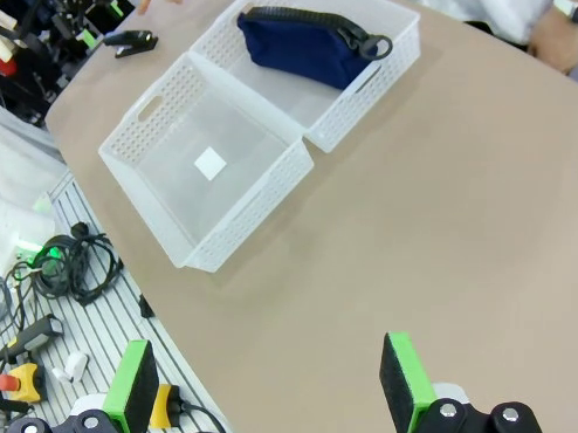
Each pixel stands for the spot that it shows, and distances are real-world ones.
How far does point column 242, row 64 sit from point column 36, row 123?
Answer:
2.349 meters
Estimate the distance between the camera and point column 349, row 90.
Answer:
0.470 meters
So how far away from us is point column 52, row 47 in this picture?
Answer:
2.708 meters
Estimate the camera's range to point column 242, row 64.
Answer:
0.666 meters
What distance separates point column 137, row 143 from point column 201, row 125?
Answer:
0.112 meters
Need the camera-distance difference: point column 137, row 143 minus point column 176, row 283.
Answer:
0.096 meters
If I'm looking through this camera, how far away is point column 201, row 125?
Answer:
0.651 meters
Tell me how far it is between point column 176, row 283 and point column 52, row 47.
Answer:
3.027 meters
